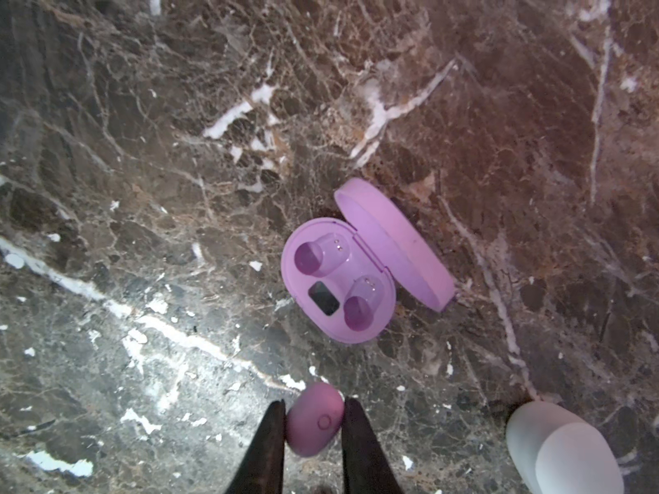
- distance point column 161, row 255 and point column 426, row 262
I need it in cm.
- 12.0 cm.
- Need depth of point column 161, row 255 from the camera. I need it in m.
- 0.131 m.
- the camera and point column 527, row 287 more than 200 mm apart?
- No.
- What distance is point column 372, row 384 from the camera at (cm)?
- 15.0 cm.
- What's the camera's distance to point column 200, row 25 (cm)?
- 12.9 cm.
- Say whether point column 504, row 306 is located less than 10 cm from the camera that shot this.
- No.
